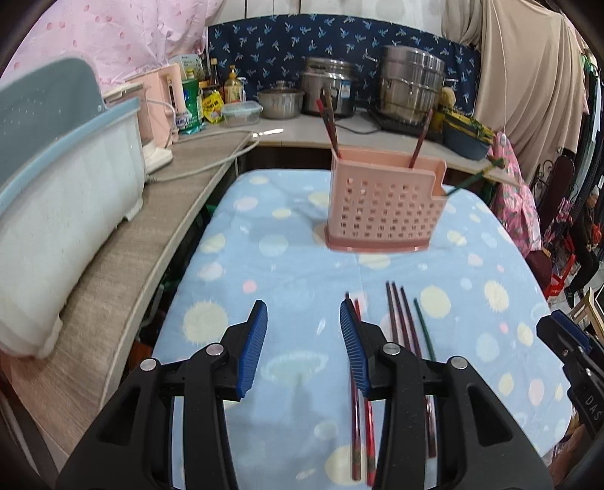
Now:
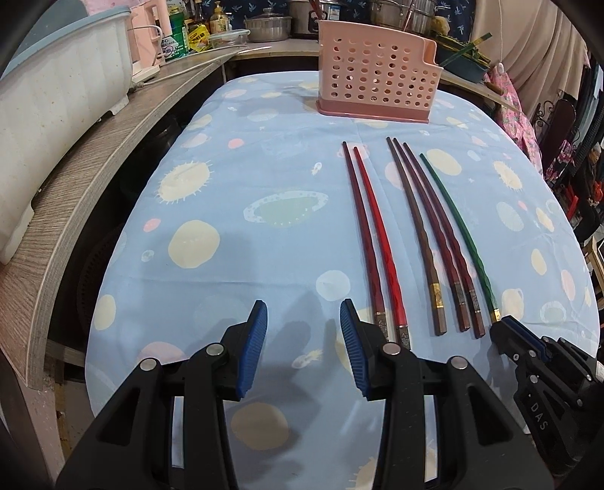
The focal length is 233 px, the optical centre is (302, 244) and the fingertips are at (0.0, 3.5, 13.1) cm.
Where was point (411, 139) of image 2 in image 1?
[409, 278]
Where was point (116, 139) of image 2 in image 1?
[138, 273]
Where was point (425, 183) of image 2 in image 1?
[412, 336]
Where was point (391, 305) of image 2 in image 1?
[366, 443]
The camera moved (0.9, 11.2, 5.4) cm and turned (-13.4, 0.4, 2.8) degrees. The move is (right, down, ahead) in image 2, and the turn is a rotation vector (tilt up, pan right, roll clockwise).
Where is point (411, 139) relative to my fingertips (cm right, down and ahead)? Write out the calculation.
Match in image 1: (409, 278)
Lens distortion: too large to triangulate
Depth ~ 26.8 cm
Right of the camera ~ 14.8 cm
Down from the camera ~ -14.3 cm
Offset = (right, down, depth) - fingertips = (14.8, -14.3, 26.8) - (0.0, 3.5, 13.1) = (14.8, -17.8, 13.7) cm
Between the fingers? no
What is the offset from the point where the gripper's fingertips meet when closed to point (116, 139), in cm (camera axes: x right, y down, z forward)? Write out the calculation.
Match in image 1: (138, 273)
Lens distortion: too large to triangulate
Depth ~ 18.0 cm
Right of the camera ~ -21.2 cm
Down from the camera ~ -12.0 cm
Offset = (right, down, depth) - fingertips = (-21.2, -12.0, 18.0) - (0.0, 3.5, 13.1) = (-21.2, -15.5, 4.9) cm
Between the fingers? no
